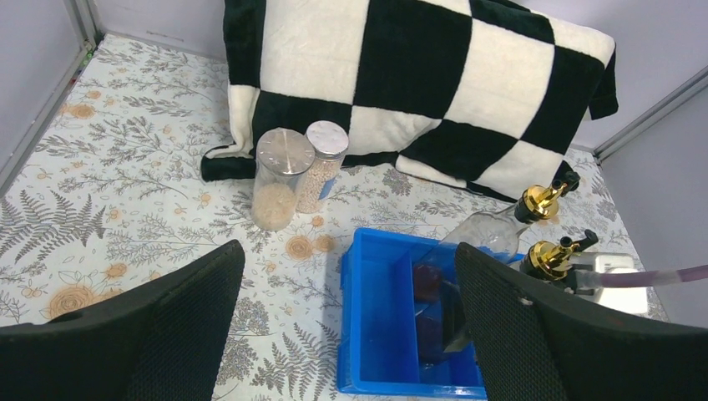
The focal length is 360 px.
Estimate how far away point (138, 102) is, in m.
0.580
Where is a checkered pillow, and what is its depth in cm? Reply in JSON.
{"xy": [458, 83], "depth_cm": 52.8}
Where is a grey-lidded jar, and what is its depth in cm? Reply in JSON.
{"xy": [284, 148], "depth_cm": 42.6}
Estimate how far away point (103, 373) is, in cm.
6.6
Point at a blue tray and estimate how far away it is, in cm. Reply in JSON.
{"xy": [379, 369], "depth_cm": 47.2}
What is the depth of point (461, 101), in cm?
54.2
